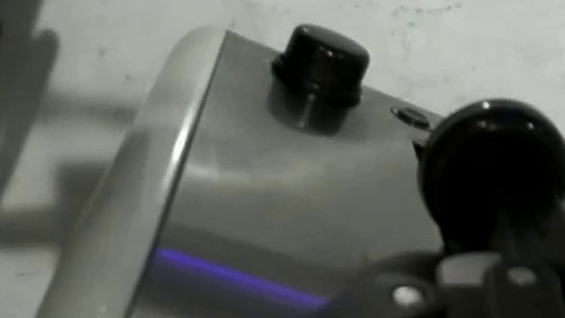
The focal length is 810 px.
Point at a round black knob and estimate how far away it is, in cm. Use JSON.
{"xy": [321, 66], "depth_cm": 23.6}
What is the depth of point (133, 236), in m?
0.14
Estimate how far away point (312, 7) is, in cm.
29.0
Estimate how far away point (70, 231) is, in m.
0.32
